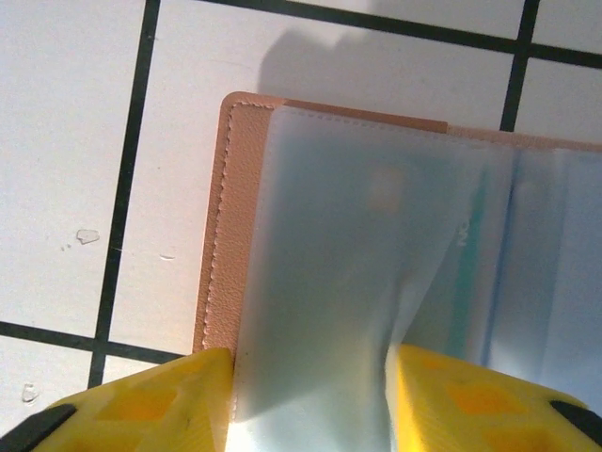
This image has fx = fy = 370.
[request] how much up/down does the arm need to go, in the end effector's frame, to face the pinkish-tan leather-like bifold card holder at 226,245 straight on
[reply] Up: 2.6 cm
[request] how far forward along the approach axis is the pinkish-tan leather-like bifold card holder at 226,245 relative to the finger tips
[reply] 1.7 cm
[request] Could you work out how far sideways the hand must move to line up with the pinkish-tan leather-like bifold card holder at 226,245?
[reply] Left: 2.1 cm
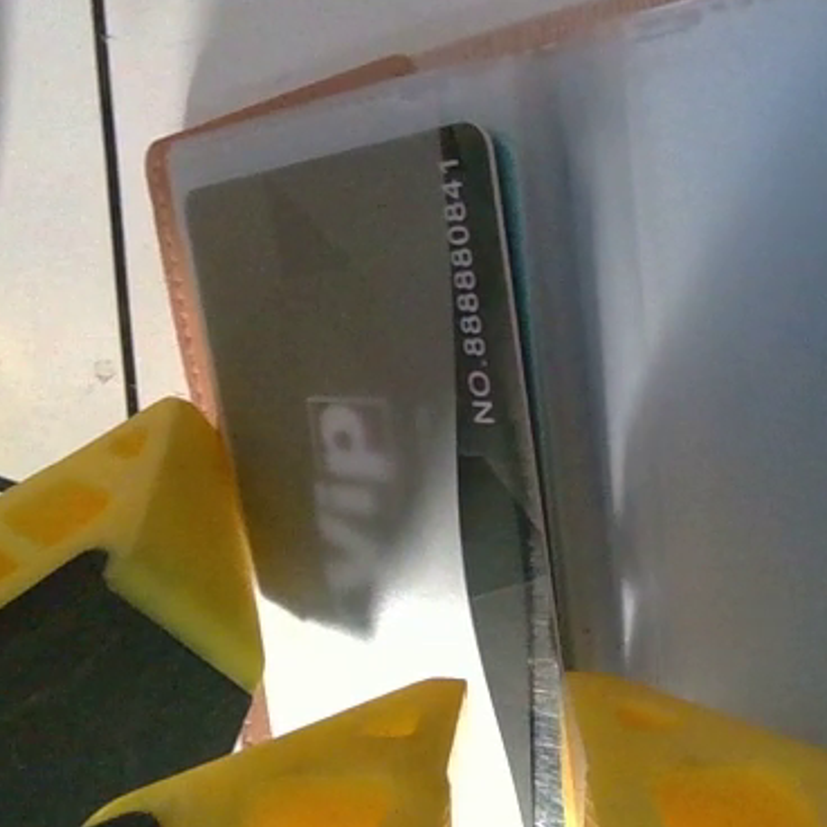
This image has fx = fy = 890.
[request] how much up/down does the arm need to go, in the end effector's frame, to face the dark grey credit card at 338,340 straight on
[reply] Up: 2.8 cm
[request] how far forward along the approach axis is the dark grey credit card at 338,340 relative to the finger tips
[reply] 3.5 cm
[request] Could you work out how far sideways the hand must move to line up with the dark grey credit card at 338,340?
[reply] Left: 2.2 cm
